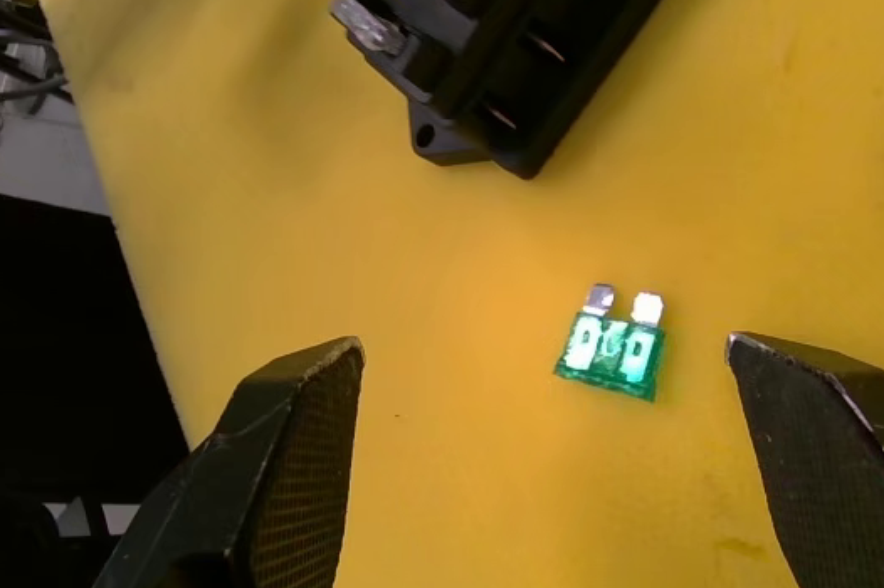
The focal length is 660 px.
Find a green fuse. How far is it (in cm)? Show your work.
Location: (610, 353)
Endpoints: (574, 326), (663, 350)
Apparent size = √((663 − 574)² + (350 − 326)²) = 92 px
Physical size ≈ 1.7 cm
Depth = focal length × physical size ÷ apparent size = 660 × 1.7 ÷ 92 = 12.2 cm
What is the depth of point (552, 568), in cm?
11.5
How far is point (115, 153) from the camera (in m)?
0.253
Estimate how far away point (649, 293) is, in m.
0.118
